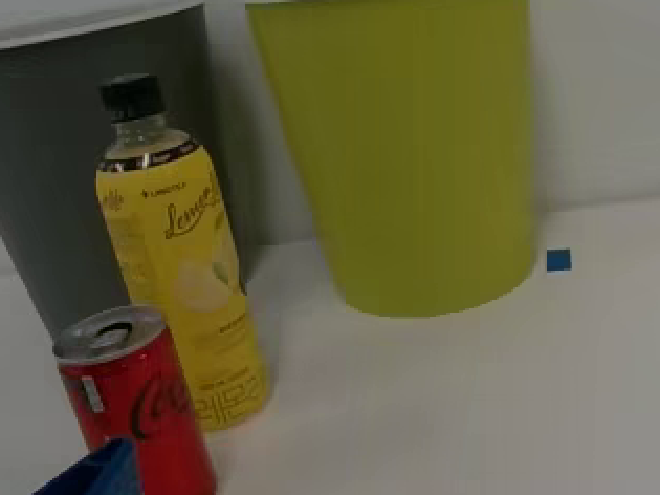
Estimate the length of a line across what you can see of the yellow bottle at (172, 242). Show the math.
Real span ≈ 21.0 cm
Edge pixels: (124, 75), (227, 427)
Span in the image = sqrt((227 - 124)^2 + (427 - 75)^2) = 367 px
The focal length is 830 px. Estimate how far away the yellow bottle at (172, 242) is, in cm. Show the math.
Distance from the camera = focal length * real span / span in the image = 830 * 21.0 / 367 = 47.5 cm
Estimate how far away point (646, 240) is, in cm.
64.5
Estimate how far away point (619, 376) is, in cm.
47.4
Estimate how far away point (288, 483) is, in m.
0.43
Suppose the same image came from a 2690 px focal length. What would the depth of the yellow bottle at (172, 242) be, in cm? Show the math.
Distance from the camera = focal length * real span / span in the image = 2690 * 21.0 / 367 = 153.9 cm
